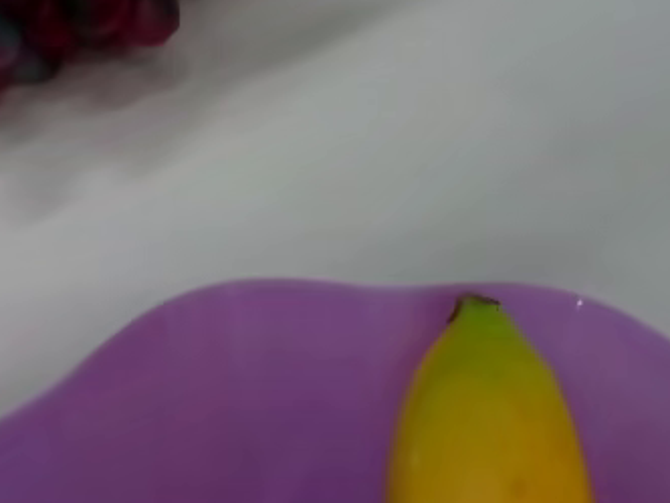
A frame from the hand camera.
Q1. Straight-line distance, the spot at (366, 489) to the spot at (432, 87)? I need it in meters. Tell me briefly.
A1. Roughly 0.119 metres.

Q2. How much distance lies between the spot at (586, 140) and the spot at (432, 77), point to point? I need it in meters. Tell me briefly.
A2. I get 0.043 metres.

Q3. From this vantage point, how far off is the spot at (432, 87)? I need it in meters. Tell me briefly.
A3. About 0.321 metres.

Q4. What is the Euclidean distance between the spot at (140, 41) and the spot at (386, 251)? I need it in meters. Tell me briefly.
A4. I get 0.084 metres.

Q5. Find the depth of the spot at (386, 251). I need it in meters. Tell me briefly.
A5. Its depth is about 0.294 metres.

